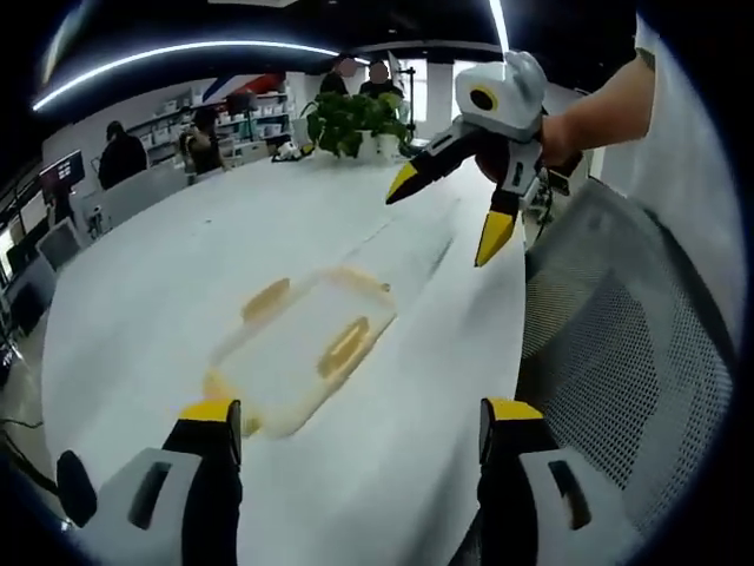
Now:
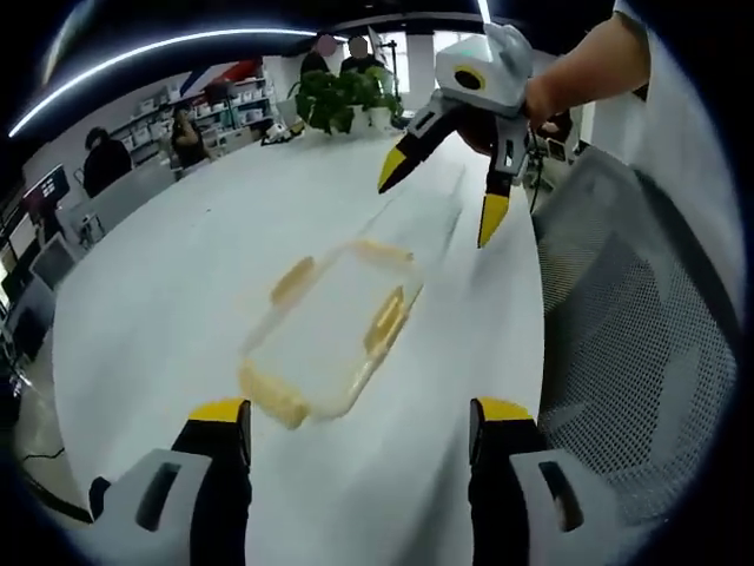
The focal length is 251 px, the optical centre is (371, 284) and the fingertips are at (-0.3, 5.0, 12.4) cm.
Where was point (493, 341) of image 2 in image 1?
[459, 379]
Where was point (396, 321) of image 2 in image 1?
[357, 350]
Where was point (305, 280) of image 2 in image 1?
[280, 301]
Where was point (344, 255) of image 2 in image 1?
[320, 283]
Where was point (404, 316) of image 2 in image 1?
[368, 346]
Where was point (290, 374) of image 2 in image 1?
[250, 389]
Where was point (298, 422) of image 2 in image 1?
[250, 434]
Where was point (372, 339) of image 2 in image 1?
[328, 365]
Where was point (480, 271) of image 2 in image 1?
[461, 307]
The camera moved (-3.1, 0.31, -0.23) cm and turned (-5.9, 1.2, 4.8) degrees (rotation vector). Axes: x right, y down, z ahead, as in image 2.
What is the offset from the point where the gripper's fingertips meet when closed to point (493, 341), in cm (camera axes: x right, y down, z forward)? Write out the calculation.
In image 1: (459, 379)
Lens distortion: too large to triangulate
Depth by eye: about 19.4 cm
Right of the camera: about 10.5 cm
Down from the camera: about 4.9 cm
Offset = (right, down, depth) - fingertips = (10.5, 4.9, 19.4) - (-0.3, 5.0, 12.4) = (10.8, -0.1, 7.0) cm
Would closing now pinch that exact spot? no
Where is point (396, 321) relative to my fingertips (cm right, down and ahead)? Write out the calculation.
In image 1: (357, 350)
Lens distortion: small
With the camera's turn undone = (357, 350) rotated by (5.9, -1.2, -4.8) degrees = (356, 324)
Parallax in x = 356 - 396 = -40 px
Pixels from centre = 356 - 371 = -15 px
Depth = (focal length * move right - pixels from centre * move ahead) / parallax = (251 * (-3.1) - (-15) * (-0.23)) / (-40) = (-778.1 - 3.45) / (-40) = -781.55 / (-40) = 19.5 cm
Right of the camera = (x - centre x) * depth / focal length = (396 - 371) * 19.5 / 251 = 1.9 cm
Down from the camera = (y - centre y) * depth / focal length = (321 - 284) * 19.5 / 251 = 2.9 cm
Offset = (right, down, depth) - fingertips = (1.9, 2.9, 19.5) - (-0.3, 5.0, 12.4) = (2.2, -2.1, 7.1) cm
Would closing now pinch that exact spot? no
